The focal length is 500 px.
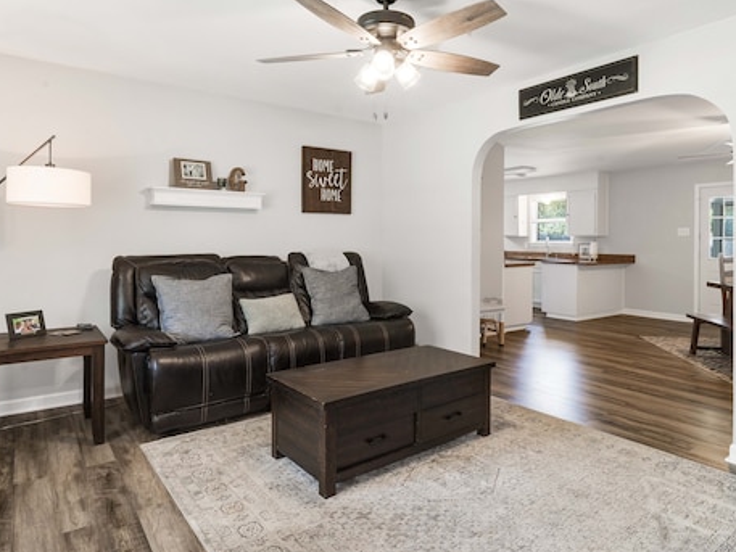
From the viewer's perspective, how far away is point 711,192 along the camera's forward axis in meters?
6.61

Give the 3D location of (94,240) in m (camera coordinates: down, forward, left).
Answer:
(-0.27, 3.80, 2.00)

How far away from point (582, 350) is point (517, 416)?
2294 millimetres

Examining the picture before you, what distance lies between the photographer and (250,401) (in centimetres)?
335

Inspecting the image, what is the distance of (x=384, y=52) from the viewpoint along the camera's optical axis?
233 centimetres

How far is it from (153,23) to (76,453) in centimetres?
243

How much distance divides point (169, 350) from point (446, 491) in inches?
70.8

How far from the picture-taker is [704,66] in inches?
104

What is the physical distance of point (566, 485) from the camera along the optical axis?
7.91 ft

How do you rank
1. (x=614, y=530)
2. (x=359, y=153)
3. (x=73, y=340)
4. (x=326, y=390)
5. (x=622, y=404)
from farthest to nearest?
1. (x=359, y=153)
2. (x=622, y=404)
3. (x=73, y=340)
4. (x=326, y=390)
5. (x=614, y=530)

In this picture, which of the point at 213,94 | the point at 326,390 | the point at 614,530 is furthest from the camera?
the point at 213,94

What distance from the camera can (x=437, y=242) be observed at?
177 inches

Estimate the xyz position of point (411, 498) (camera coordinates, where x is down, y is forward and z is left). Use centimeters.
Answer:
(101, 233, -20)

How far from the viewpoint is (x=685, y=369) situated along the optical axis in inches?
174

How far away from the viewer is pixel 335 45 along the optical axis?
3038 millimetres

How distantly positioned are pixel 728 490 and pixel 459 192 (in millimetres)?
2713

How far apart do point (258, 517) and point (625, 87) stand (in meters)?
3.11

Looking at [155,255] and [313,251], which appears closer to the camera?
[155,255]

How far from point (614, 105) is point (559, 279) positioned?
178 inches

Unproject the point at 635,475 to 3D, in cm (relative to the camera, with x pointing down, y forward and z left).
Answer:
(99, 248, -133)

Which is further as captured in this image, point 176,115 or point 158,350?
point 176,115

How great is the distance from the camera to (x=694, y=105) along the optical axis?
3.89 meters

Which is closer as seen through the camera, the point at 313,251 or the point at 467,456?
the point at 467,456
